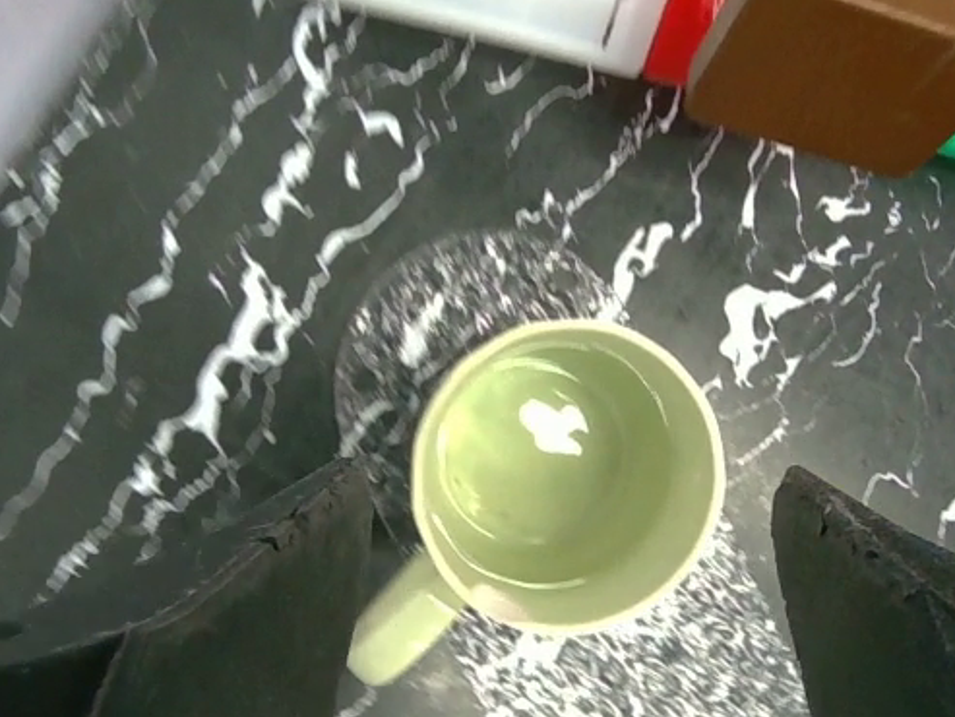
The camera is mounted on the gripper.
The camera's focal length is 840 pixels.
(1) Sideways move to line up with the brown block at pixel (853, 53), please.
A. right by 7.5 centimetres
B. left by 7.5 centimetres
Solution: A.
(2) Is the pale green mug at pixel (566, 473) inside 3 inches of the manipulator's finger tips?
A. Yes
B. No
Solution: B.
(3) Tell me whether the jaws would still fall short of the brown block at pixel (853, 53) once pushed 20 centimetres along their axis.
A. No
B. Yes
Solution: A.
